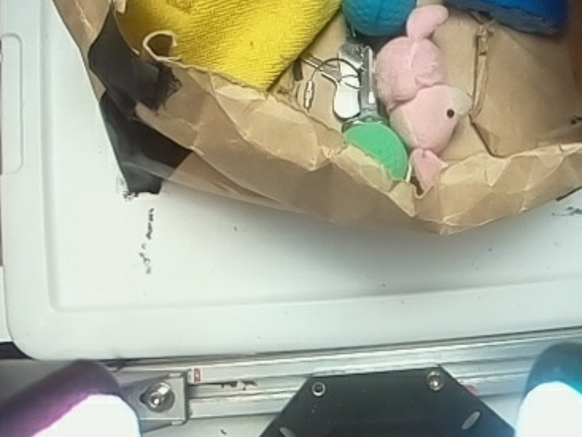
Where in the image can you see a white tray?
(307, 272)

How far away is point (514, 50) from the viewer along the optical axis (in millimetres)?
292

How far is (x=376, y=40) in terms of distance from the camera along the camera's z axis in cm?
29.3

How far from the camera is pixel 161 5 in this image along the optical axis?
0.893 ft

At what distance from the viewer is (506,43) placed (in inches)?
11.51

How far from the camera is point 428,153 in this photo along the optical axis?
0.862ft

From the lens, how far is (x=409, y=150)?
0.268 m

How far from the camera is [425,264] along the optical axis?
1.034ft

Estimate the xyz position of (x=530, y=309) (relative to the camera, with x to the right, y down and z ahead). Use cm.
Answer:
(14.4, 5.5, 31.0)

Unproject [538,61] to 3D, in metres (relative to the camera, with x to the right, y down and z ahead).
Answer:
(0.142, -0.090, 0.290)

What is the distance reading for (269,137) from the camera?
20.0 cm
